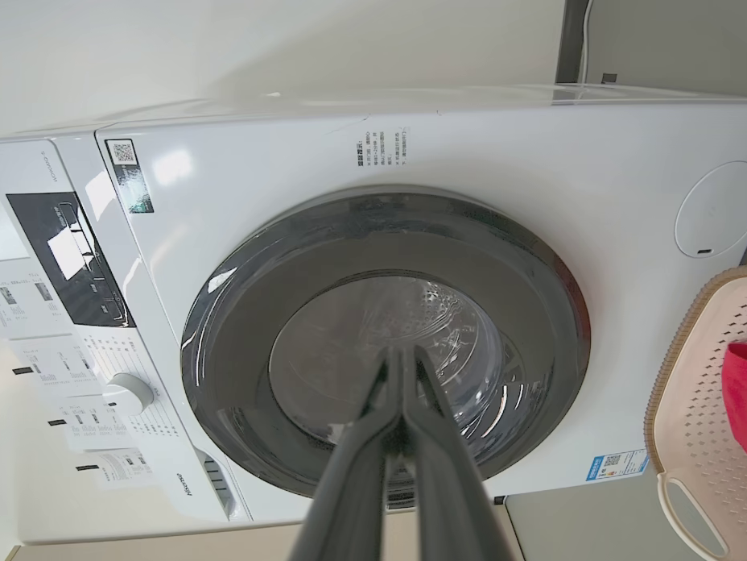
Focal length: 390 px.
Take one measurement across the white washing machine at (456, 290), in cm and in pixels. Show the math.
True span: about 78.9 cm
Opposite edges: (74, 325), (733, 265)
Span in the image = sqrt((733 - 74)^2 + (325 - 265)^2) = 662 px
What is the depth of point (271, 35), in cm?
75.1
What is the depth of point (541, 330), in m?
0.444
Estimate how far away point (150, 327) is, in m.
0.447
